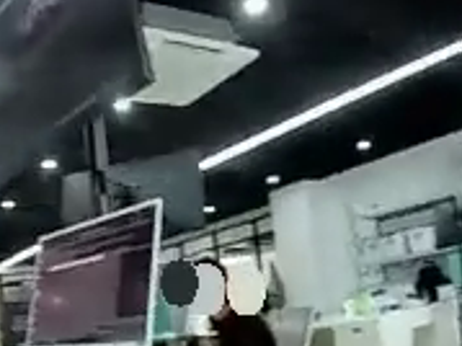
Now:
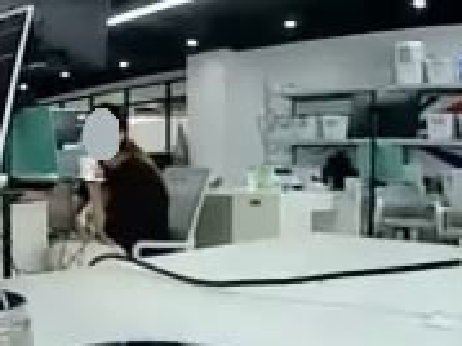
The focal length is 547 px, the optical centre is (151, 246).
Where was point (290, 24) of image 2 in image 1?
[364, 145]
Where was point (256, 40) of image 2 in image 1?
[334, 166]
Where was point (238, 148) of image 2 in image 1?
[332, 277]
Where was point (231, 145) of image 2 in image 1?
[324, 275]
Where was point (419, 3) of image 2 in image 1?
out of view
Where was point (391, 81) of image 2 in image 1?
out of view
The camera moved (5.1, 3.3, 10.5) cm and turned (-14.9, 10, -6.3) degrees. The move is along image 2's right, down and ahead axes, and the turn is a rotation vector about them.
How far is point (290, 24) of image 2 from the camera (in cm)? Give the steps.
Match in image 1: (364, 145)
Lens distortion: too large to triangulate
Depth ≈ 525.1 cm
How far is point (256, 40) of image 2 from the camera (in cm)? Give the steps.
Match in image 1: (334, 166)
Lens distortion: too large to triangulate
Depth ≈ 540.0 cm
